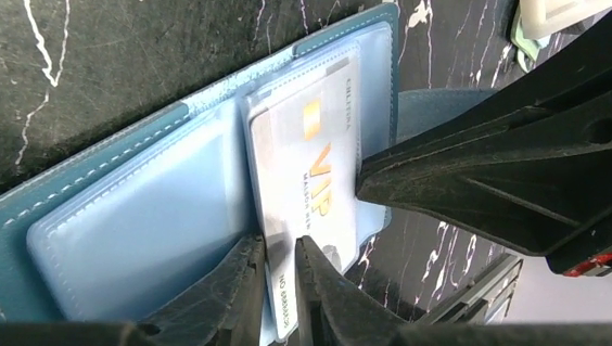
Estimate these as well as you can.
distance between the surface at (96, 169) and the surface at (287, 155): 61 millimetres
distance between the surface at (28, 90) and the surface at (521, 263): 732 millimetres
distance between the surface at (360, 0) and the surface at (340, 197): 71 millimetres
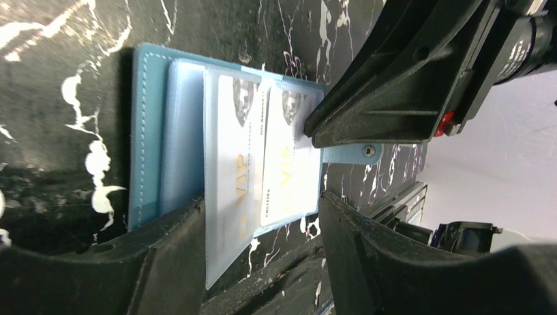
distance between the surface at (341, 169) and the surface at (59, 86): 245 millimetres
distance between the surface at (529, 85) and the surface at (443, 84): 579 millimetres
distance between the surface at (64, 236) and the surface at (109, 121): 45 millimetres
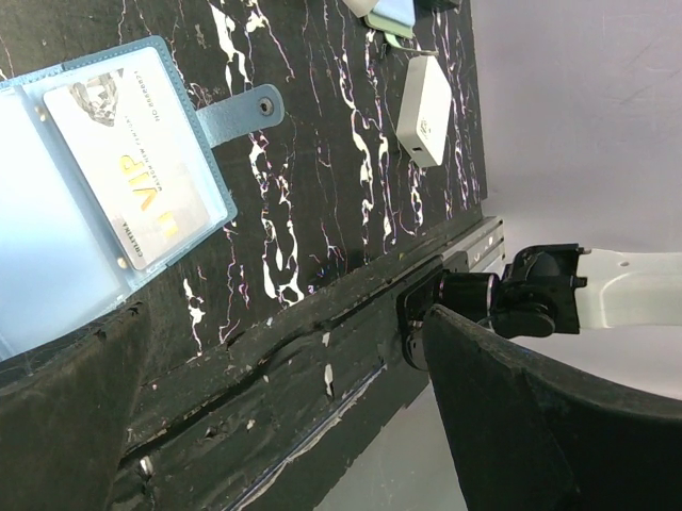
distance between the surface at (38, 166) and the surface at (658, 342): 804 millimetres
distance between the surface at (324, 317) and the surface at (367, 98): 202 millimetres
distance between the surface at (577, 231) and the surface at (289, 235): 560 millimetres
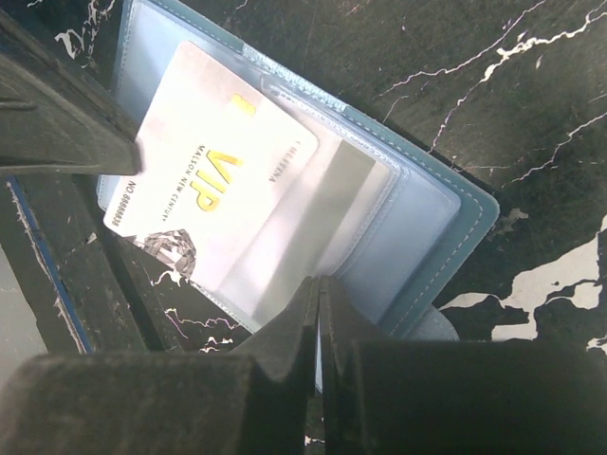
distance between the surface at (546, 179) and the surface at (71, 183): 258 millimetres
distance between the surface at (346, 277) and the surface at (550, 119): 78 millimetres
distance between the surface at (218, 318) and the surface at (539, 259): 143 millimetres
